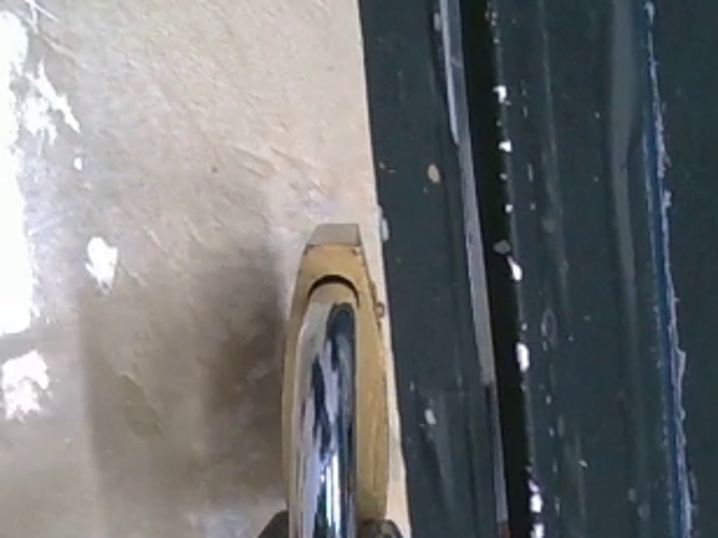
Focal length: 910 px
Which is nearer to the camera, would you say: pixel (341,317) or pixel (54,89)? Pixel (341,317)
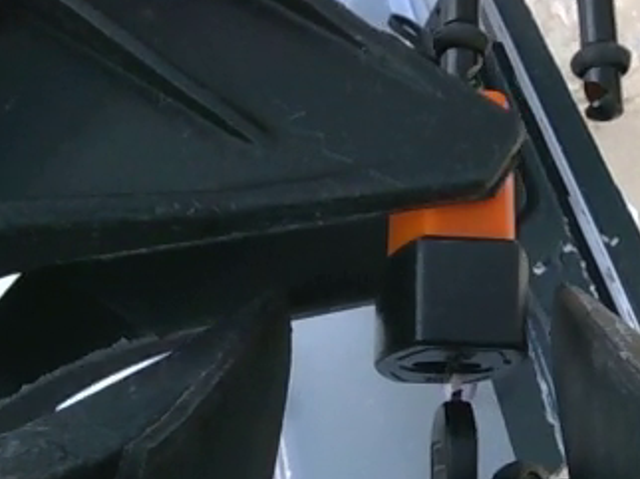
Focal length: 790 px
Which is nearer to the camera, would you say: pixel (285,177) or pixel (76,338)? Pixel (285,177)
